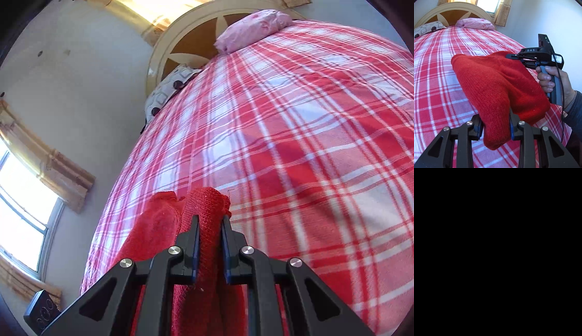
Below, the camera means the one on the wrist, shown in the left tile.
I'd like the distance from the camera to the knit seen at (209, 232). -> About 10 centimetres.
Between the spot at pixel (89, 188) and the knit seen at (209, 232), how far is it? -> About 164 centimetres.
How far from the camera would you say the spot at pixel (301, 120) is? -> About 19 centimetres.
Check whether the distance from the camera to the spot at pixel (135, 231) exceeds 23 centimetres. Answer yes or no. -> No.
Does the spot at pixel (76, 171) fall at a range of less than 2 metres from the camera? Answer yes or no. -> Yes.
